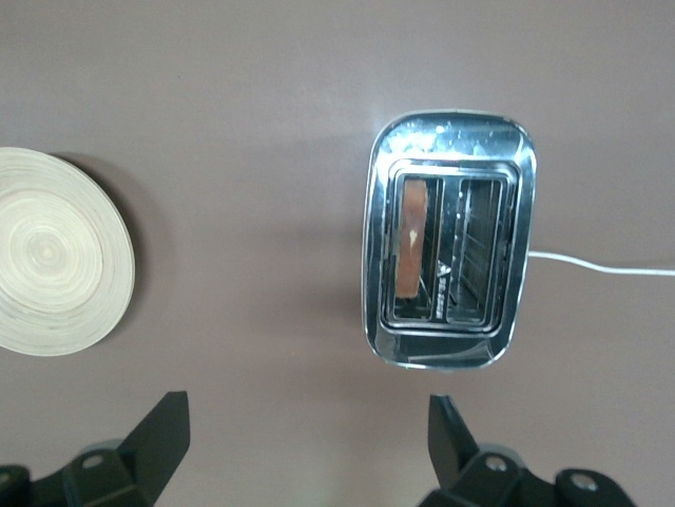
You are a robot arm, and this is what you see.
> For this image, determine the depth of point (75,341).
about 61.1 cm
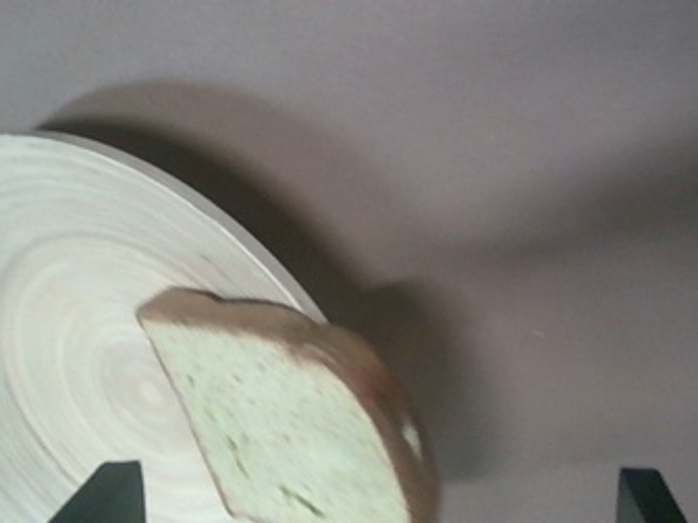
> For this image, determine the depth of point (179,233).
about 34.8 cm
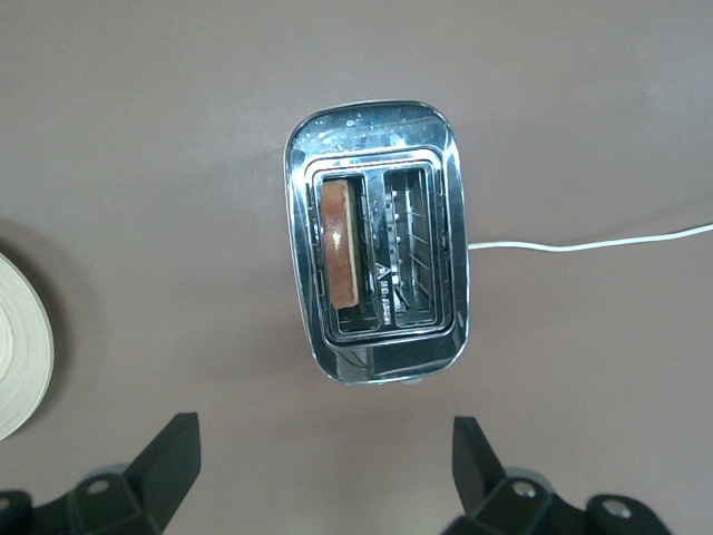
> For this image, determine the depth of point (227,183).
about 53.9 cm
